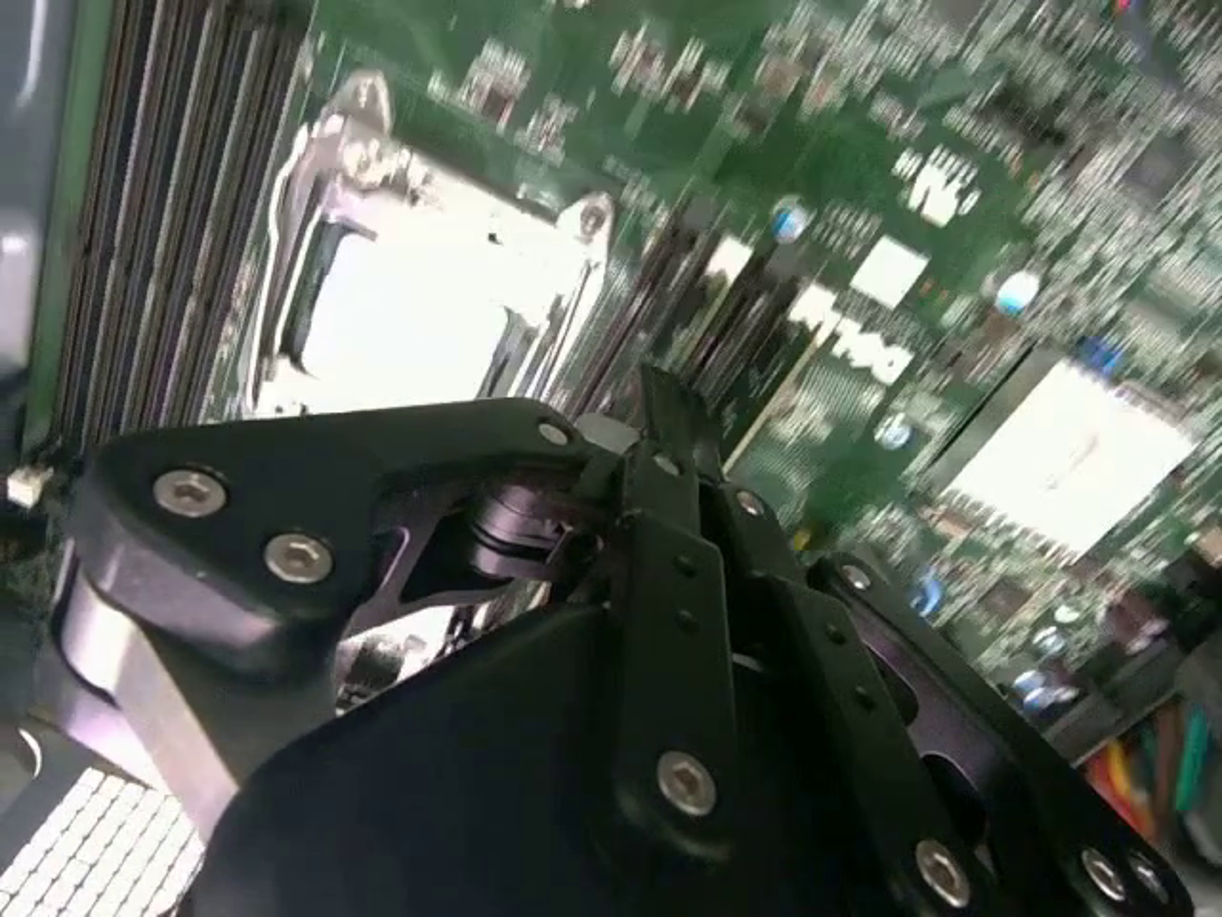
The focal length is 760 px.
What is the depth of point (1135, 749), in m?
0.207
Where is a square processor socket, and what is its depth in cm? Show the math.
Position in the image: (1062, 453)
Edges: (989, 399), (1124, 517)
Span in the image = sqrt((1124 - 989)^2 + (517 - 399)^2) = 179 px
Physical span: about 4.7 cm
Distance from the camera = focal length * physical span / span in the image = 760 * 4.7 / 179 = 20.0 cm
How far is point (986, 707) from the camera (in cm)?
10.1
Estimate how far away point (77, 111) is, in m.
0.169
